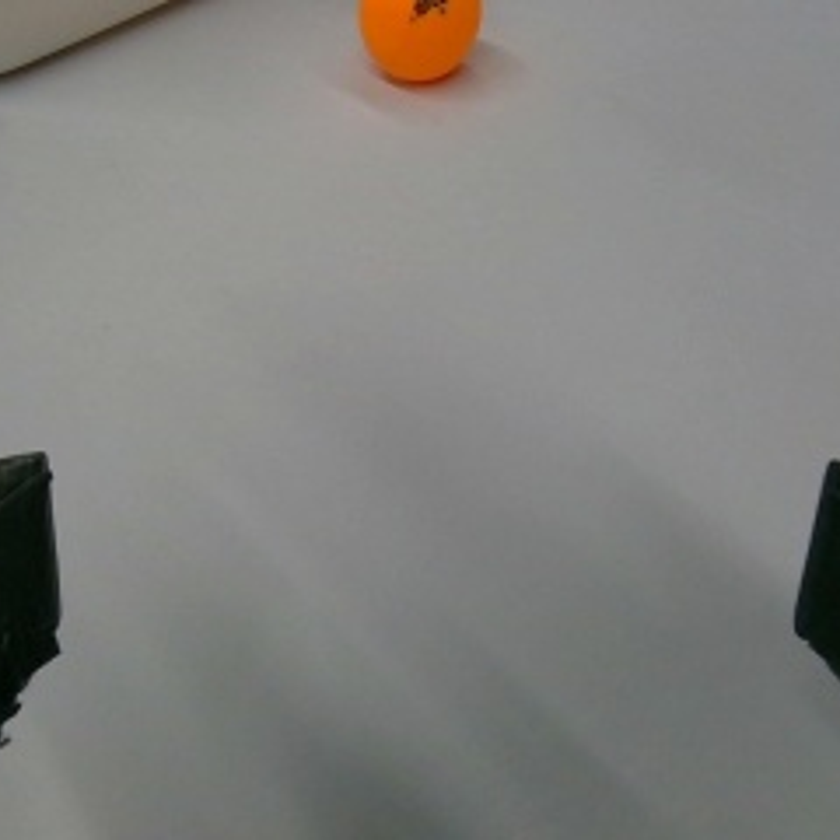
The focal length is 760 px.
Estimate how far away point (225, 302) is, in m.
0.20
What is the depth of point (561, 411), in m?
0.17
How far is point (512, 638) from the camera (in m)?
0.14
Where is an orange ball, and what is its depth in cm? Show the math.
Location: (414, 47)
Endpoints: (365, 42), (470, 42)
Span in the image = 470 − 365 = 105 px
Real span ≈ 3.4 cm
Depth = focal length × real span / span in the image = 760 × 3.4 / 105 = 24.6 cm
